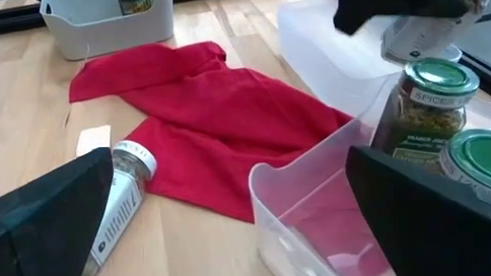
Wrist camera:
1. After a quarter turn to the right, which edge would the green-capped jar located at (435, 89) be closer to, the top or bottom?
bottom
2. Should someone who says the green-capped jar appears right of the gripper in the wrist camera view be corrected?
no
